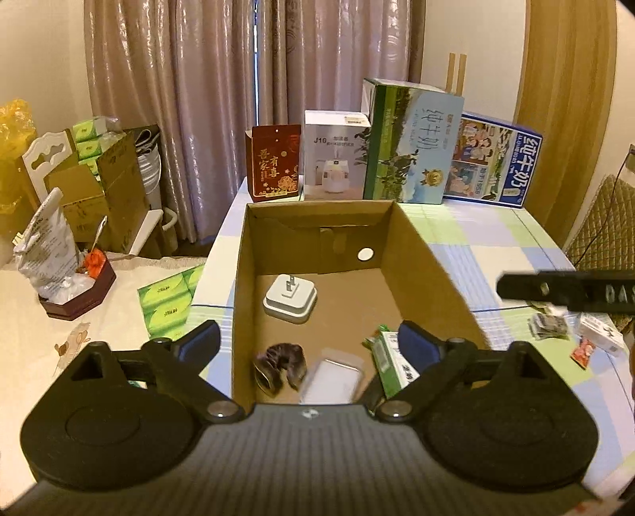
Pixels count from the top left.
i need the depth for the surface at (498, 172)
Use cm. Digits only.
64
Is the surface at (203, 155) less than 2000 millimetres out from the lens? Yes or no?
yes
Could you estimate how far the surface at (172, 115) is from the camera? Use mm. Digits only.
1322
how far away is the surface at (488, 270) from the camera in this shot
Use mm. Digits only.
493
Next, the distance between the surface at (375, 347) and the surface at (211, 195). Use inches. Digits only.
61
